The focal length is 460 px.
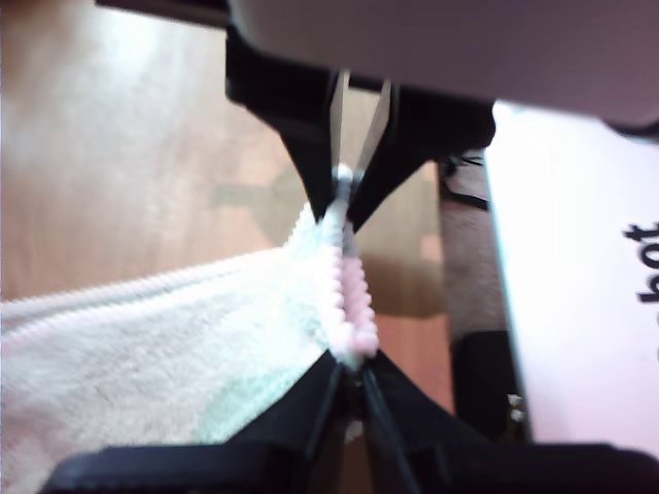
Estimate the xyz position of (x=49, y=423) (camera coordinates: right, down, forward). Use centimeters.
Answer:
(-14.9, 8.9, 24.3)

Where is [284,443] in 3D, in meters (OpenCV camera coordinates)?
(-0.009, 0.032, 0.080)

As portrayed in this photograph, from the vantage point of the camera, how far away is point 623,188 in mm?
260

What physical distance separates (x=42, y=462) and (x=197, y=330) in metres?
0.097

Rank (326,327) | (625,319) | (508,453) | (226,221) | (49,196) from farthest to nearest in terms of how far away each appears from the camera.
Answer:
(49,196) → (226,221) → (625,319) → (326,327) → (508,453)

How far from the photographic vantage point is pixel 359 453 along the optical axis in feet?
0.703

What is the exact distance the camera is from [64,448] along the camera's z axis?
23.9 centimetres

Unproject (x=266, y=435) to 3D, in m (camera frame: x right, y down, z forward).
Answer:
(-0.012, 0.032, 0.082)

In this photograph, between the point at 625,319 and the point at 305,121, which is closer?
the point at 305,121

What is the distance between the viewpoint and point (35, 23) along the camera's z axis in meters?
0.447

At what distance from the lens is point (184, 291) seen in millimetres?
284

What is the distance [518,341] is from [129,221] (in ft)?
0.810

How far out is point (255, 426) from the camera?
86mm

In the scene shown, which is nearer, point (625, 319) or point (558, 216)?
point (625, 319)

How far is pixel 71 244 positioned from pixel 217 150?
11.3cm

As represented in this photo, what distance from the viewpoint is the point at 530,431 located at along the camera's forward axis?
20.9 centimetres

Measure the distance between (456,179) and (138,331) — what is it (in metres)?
0.959

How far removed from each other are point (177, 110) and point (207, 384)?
0.699 feet

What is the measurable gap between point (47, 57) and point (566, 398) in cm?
47.9

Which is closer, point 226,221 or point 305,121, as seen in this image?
point 305,121

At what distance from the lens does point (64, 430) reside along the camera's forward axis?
24.2 cm

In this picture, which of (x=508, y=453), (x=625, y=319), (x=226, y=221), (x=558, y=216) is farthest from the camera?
(x=226, y=221)

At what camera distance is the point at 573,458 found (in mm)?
55
